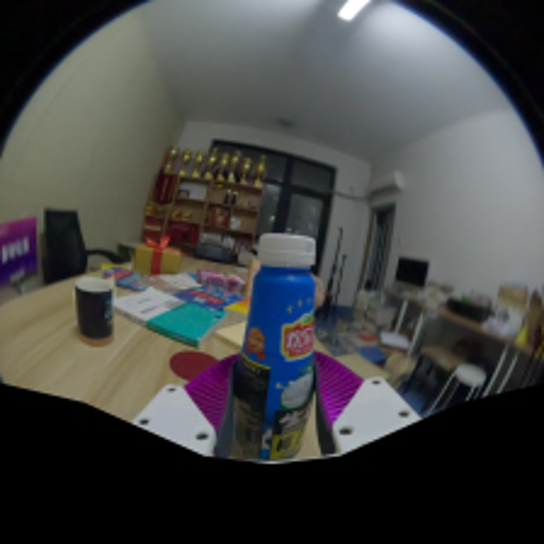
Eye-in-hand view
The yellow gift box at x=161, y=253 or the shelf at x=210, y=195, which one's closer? The yellow gift box
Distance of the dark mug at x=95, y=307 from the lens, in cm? ~24.5cm
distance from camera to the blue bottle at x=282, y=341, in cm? ~10.0cm
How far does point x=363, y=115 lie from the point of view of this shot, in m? ~2.175m
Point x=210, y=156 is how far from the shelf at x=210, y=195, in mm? ~722mm
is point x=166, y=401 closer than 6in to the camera Yes
